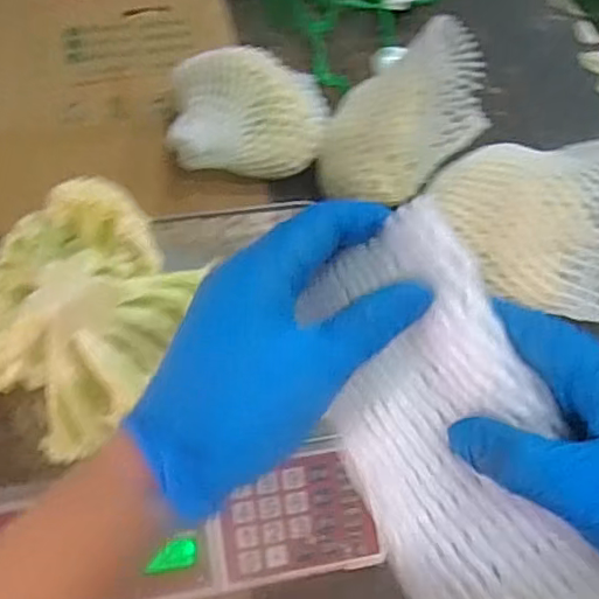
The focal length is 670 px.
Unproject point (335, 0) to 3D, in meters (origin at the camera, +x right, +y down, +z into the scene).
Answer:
(0.051, -0.424, 0.960)

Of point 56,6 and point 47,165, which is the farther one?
point 56,6

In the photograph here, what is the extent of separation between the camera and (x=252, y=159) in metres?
0.72

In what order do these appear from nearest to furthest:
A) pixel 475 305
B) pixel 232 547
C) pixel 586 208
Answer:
1. pixel 475 305
2. pixel 232 547
3. pixel 586 208

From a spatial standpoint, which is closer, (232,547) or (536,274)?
(232,547)

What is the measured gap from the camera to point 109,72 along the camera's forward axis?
34.72 inches

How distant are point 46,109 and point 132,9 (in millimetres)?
228

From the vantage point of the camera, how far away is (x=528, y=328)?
10.23 inches

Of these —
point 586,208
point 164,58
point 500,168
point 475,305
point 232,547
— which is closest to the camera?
point 475,305

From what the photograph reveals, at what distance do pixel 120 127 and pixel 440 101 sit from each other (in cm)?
38.4

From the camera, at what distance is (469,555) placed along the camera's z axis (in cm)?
27.2

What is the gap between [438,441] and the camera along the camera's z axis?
0.28 m

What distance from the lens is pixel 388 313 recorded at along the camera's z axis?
0.26 meters

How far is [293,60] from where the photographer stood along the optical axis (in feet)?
3.00

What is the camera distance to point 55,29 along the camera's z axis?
946mm

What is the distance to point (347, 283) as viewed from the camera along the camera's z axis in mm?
289

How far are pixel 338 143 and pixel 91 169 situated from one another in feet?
0.93

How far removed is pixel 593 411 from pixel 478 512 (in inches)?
2.44

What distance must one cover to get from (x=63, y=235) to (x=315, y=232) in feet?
0.98

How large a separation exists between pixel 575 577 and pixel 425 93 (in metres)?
0.54

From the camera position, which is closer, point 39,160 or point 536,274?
point 536,274

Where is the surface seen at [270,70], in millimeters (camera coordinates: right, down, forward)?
(-31, -245, 724)

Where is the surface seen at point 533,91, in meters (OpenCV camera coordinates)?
(0.315, -0.280, 0.912)
